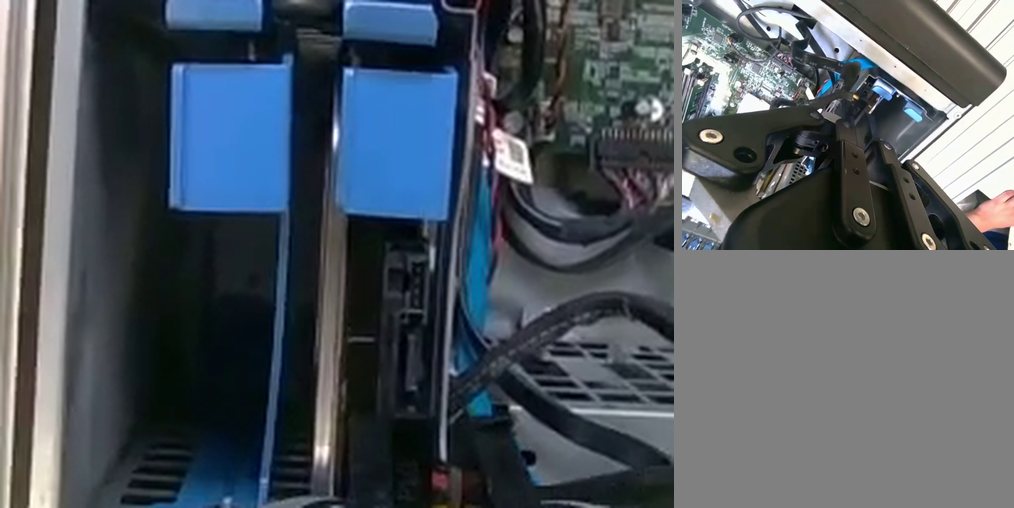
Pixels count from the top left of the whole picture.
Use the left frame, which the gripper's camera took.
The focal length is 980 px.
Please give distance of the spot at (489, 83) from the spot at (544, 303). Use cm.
I'd say 9.5 cm.
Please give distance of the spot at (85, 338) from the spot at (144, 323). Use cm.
I'd say 6.2 cm.
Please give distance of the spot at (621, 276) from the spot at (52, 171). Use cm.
I'd say 21.9 cm.
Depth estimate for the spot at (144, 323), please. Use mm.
About 257 mm.
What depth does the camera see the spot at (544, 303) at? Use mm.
It's 328 mm away.
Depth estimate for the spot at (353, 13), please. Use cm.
Close to 16.8 cm.
